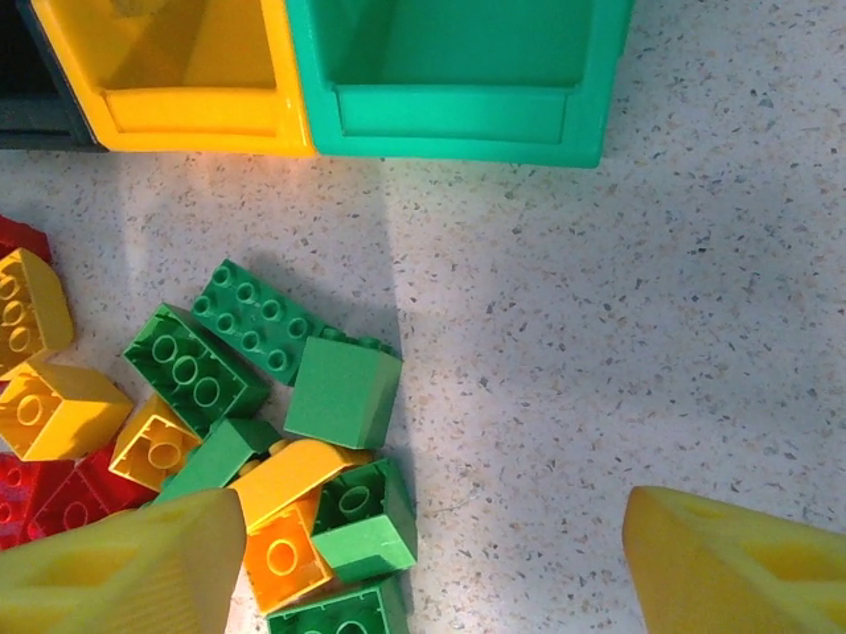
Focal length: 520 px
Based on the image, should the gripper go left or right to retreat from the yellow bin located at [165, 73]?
right
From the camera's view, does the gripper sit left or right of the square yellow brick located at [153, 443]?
right
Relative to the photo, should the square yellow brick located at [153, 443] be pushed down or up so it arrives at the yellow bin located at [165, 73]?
up
